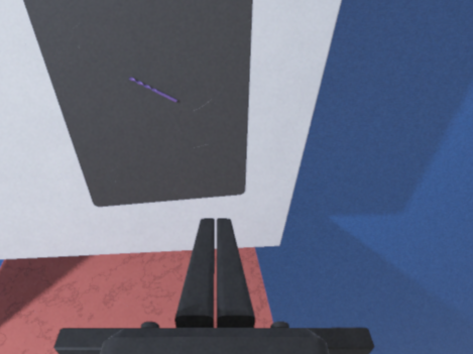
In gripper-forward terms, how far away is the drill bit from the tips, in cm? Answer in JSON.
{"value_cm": 26.7}

